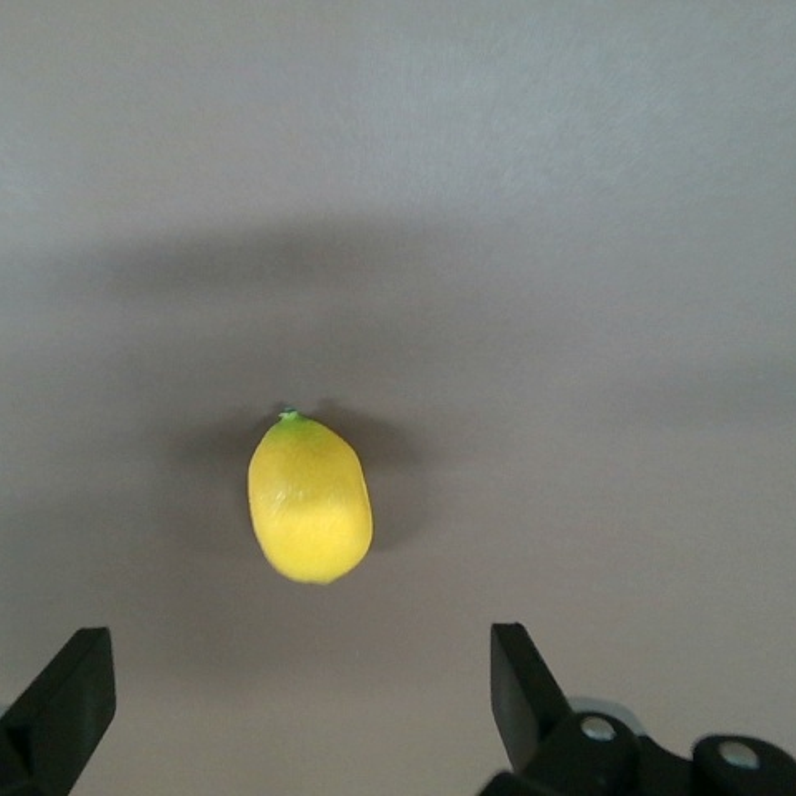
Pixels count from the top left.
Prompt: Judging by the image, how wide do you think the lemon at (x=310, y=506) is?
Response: Probably around 61 mm.

